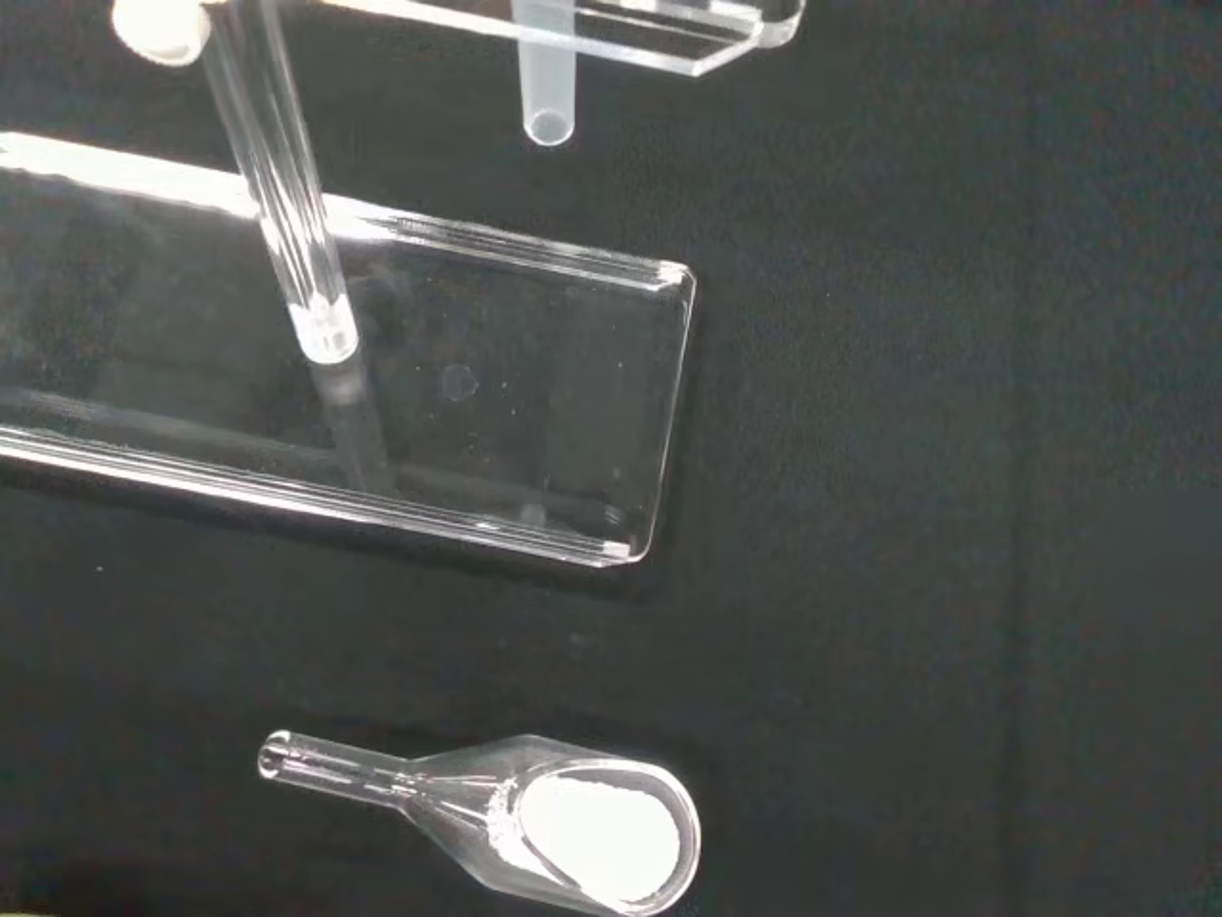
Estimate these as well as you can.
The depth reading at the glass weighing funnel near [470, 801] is 0.270 m.
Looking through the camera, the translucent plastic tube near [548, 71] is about 0.217 m away.
